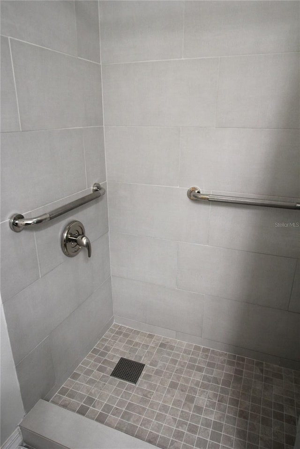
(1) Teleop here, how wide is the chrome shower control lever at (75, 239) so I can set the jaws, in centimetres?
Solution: Approximately 15.2 cm.
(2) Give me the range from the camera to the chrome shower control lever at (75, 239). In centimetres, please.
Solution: 178.4 cm.
